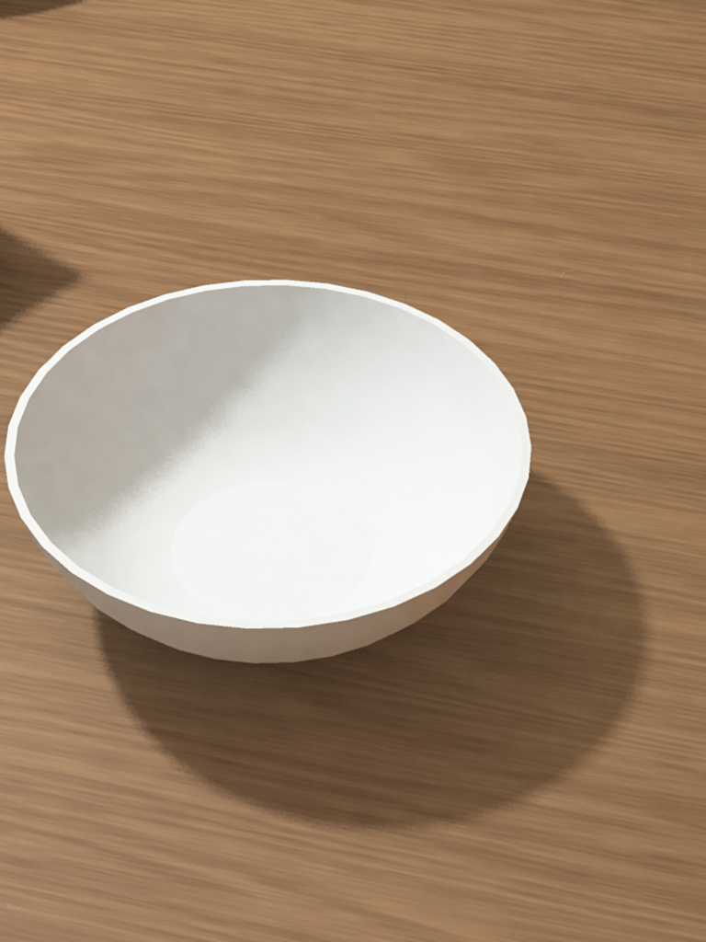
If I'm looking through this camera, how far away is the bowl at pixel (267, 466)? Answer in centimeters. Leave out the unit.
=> 69.4
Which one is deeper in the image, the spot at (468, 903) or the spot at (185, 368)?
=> spot at (185, 368)
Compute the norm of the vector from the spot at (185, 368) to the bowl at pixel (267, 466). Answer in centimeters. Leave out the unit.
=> 4.7
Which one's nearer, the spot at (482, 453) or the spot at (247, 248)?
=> spot at (482, 453)
